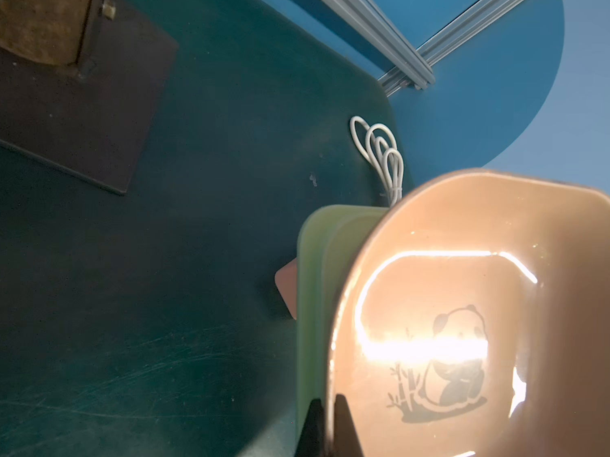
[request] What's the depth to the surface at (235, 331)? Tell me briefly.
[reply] Estimated at 8.0 inches.
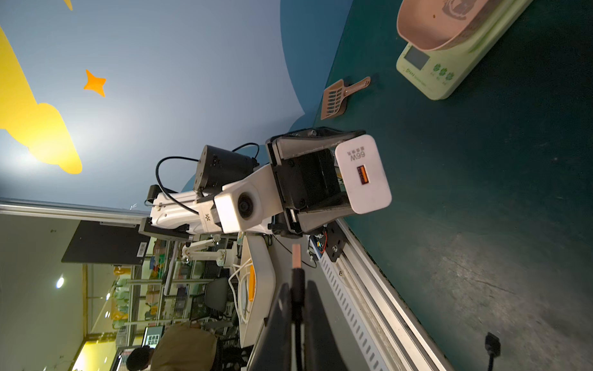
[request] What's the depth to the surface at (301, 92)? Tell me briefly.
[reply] Estimated at 28.8 inches.
